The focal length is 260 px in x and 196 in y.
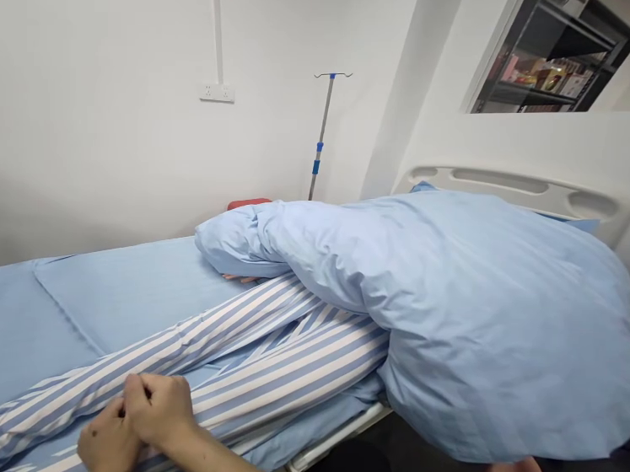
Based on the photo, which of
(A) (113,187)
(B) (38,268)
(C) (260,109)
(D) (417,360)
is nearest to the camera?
(D) (417,360)

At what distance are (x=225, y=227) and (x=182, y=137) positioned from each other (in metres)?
0.836

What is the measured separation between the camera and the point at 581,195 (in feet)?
4.049

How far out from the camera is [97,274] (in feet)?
2.423

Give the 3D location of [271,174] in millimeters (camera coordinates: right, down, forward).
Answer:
(-264, -480, 1511)

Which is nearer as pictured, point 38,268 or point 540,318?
point 540,318

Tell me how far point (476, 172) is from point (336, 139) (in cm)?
73.2

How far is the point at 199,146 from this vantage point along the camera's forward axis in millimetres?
1237

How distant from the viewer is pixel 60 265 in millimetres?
742

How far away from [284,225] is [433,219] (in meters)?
0.334

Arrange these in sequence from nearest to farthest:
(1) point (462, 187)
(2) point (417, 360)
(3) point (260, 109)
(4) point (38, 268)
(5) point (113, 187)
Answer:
1. (2) point (417, 360)
2. (4) point (38, 268)
3. (5) point (113, 187)
4. (3) point (260, 109)
5. (1) point (462, 187)

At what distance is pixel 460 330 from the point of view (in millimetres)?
400

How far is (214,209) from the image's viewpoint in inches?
56.44

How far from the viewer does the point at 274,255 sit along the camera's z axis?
0.688 meters

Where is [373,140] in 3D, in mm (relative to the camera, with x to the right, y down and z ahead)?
(293, -669, 1447)

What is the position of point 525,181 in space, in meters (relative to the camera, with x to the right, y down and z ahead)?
(0.871, -0.306, 1.277)

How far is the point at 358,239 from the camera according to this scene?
527mm

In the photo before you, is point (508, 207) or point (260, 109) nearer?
point (508, 207)

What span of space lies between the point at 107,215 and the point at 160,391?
1.273 meters

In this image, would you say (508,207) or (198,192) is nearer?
(508,207)

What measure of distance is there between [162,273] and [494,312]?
847mm

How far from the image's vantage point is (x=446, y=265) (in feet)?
1.541

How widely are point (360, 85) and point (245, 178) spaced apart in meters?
0.816
